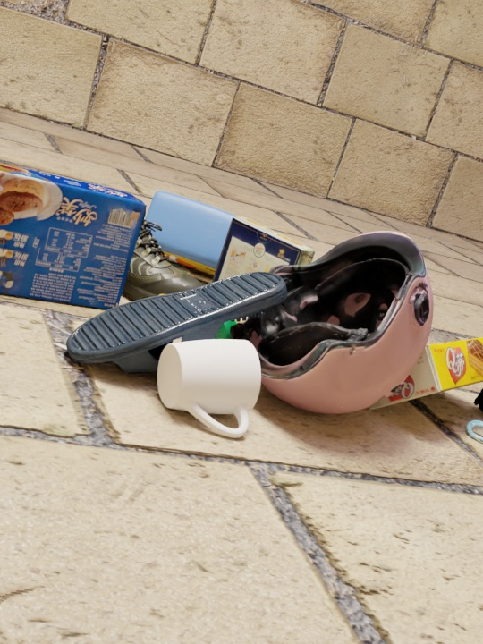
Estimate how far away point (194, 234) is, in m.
1.409
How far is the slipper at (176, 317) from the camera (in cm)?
94.3
